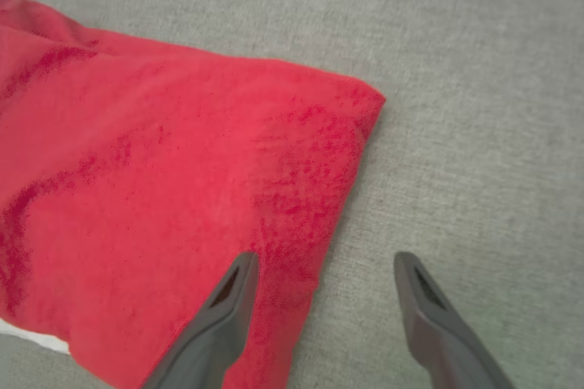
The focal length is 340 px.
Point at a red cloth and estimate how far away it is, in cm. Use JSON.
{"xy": [141, 183], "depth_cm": 14.6}
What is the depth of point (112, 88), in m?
0.157
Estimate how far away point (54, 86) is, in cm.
16.1
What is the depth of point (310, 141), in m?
0.134
